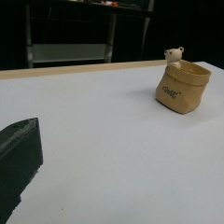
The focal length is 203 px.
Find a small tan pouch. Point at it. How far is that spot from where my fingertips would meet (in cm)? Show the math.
Where the fingertips would meet: at (140, 123), depth ~ 11.2 cm
Small tan pouch: at (182, 87), depth ~ 34.2 cm
Forward = object depth - fingertip depth = 34.2 - 11.2 = 23.0 cm
Right of the fingertips ~ 9.3 cm
Down from the fingertips ~ -4.8 cm
Total distance = sqrt(forward**2 + right**2 + down**2) = sqrt(23.0**2 + 9.3**2 + (-4.8)**2) = 25.3 cm
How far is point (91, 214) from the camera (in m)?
0.17
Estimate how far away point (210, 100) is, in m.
0.45
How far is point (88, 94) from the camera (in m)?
0.37
